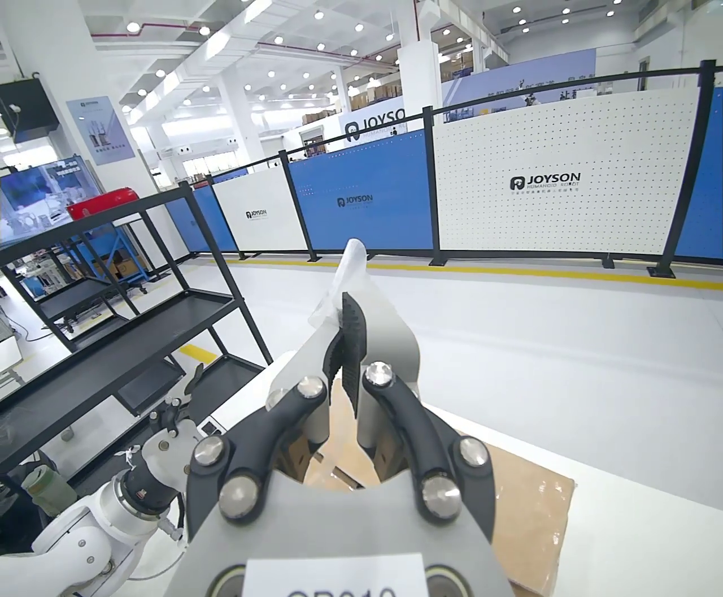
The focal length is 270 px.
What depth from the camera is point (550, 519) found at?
0.228 metres

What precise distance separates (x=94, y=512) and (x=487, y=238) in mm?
2400

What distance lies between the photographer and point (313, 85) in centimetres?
522.9

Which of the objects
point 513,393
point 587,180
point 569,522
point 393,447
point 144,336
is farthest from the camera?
point 587,180

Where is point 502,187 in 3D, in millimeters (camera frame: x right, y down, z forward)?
(1079, -808, 1877)

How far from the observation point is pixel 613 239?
66.42 inches

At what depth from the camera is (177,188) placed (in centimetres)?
68.4

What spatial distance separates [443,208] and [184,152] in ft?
14.562

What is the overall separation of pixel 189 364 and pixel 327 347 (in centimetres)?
217.2

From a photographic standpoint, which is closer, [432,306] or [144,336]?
[144,336]

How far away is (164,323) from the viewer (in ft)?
2.734

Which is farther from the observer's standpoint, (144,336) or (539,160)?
(539,160)

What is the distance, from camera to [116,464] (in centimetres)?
89.0

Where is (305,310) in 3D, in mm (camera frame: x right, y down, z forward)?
(-359, 81, 2184)

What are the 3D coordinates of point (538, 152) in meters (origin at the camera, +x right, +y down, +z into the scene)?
(1.214, -0.966, 1.662)

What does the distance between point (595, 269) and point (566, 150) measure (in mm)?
827

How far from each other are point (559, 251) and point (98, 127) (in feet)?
15.341

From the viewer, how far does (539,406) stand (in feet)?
3.606

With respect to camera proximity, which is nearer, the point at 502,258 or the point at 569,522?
the point at 569,522

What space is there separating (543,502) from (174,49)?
6405 millimetres

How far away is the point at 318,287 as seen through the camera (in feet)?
8.167

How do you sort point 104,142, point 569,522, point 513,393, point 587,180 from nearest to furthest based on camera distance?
point 569,522
point 513,393
point 587,180
point 104,142

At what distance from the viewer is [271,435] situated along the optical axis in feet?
0.238
